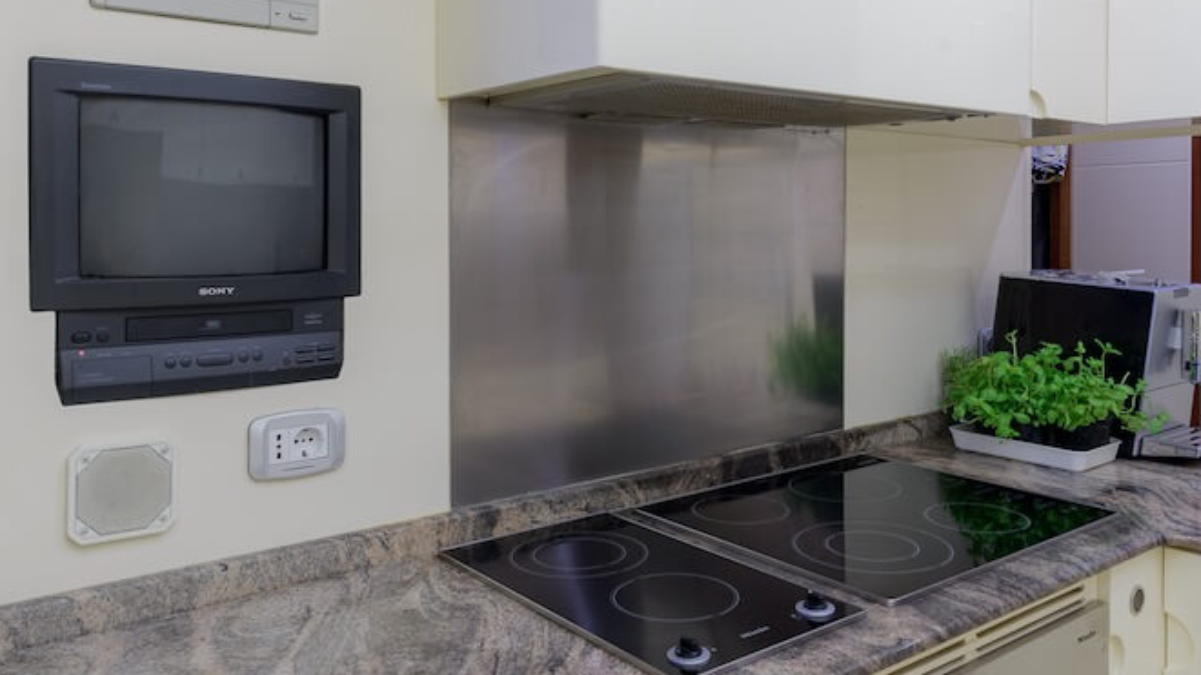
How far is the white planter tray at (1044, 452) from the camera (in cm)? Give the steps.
Edge pixels: (953, 444), (1116, 457)
Real size ≈ 32.8 cm
Size in pixels = √((1116 - 953)² + (457 - 444)²) = 164 px
Focal length ≈ 1030 px
Distance from the camera = focal length × real size / size in pixels = 1030 × 32.8 / 164 = 206.0 cm
